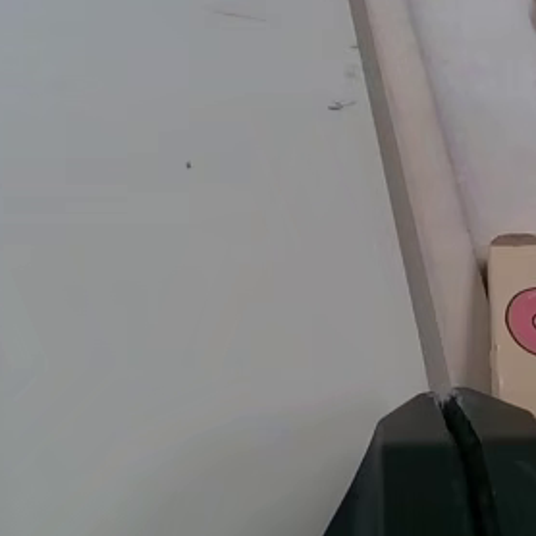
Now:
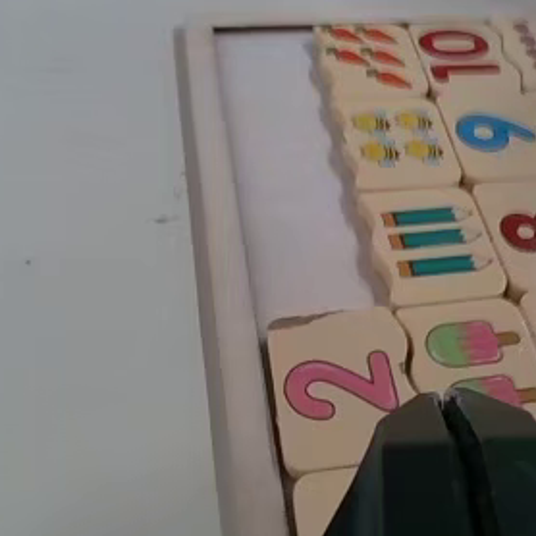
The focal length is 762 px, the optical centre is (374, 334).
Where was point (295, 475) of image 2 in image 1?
hidden
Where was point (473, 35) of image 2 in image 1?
out of view
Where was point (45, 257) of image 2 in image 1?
[206, 159]
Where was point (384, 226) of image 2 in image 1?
out of view
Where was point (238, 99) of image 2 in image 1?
out of view
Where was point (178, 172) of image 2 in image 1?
[350, 45]
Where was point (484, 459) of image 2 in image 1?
on the gripper
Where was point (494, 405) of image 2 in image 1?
on the gripper
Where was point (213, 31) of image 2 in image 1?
out of view
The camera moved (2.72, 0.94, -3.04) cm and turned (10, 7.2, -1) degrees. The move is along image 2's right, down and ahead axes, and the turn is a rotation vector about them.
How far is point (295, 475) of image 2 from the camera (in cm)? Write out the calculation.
Same point in image 1: hidden, so can't triangulate
Depth ≈ 15.3 cm
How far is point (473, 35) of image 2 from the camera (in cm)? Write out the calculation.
Same point in image 1: out of view, so can't triangulate
Depth ≈ 25.1 cm
